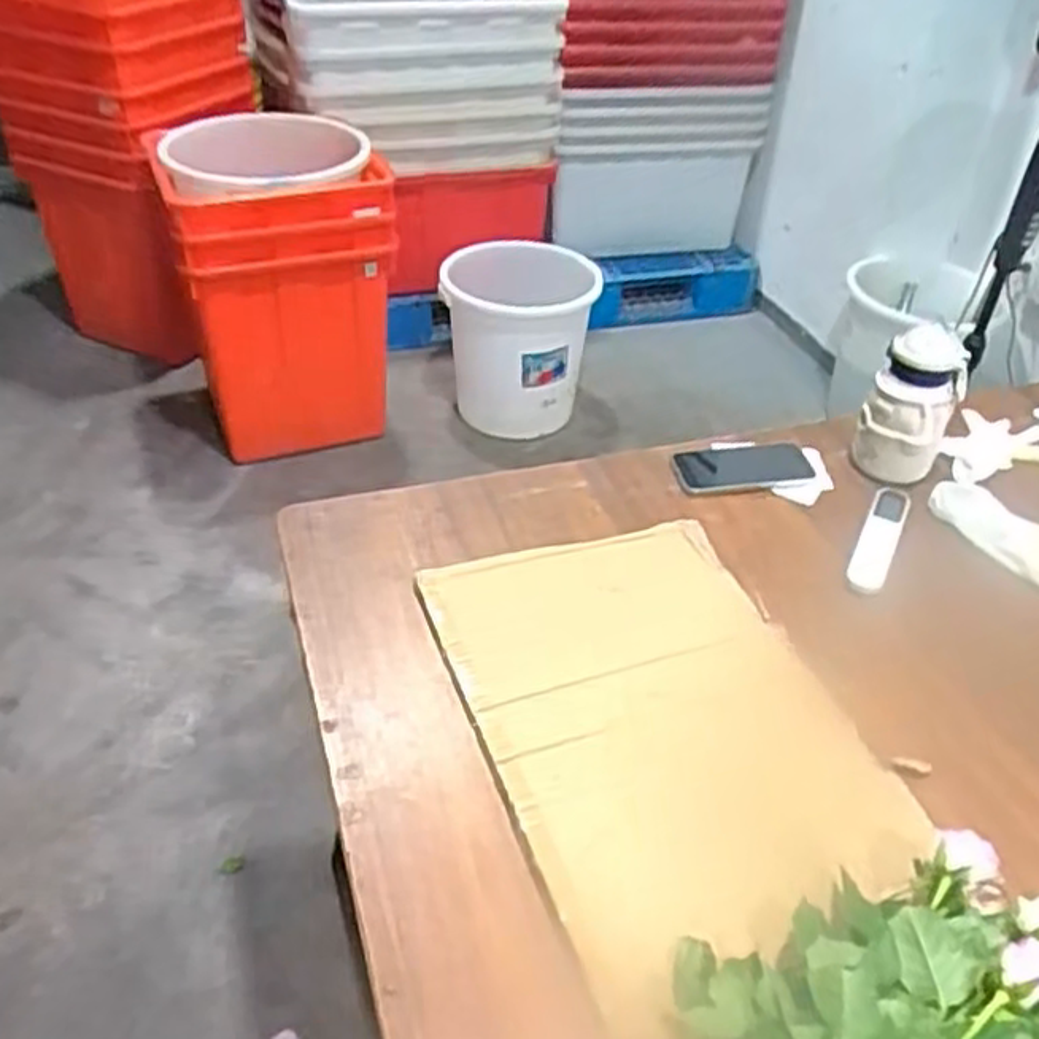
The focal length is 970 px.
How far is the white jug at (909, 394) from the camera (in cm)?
123.7
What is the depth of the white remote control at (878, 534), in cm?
114.9
